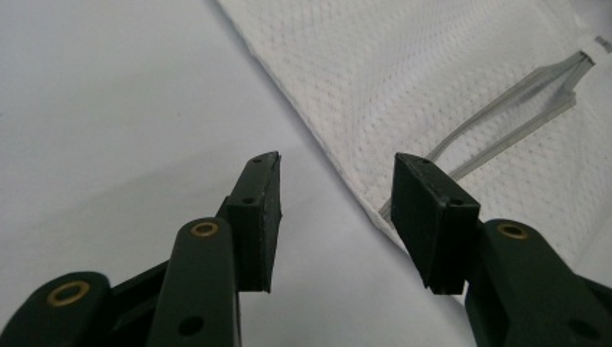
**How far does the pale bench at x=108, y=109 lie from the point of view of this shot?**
143 millimetres or so.

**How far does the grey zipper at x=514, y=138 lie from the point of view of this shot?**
195 millimetres or so.

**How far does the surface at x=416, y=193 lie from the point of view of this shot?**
89 millimetres or so.

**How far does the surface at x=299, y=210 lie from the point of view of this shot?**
147 millimetres or so.

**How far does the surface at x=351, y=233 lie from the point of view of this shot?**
149 millimetres or so.

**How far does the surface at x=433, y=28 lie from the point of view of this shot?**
215 millimetres or so.

